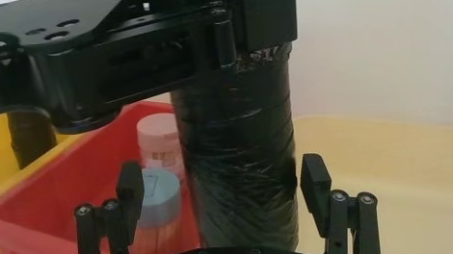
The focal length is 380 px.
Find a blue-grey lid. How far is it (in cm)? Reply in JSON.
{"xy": [161, 209], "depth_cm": 27.5}
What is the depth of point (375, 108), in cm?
43.8
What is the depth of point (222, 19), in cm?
11.7
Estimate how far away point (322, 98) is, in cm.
45.7
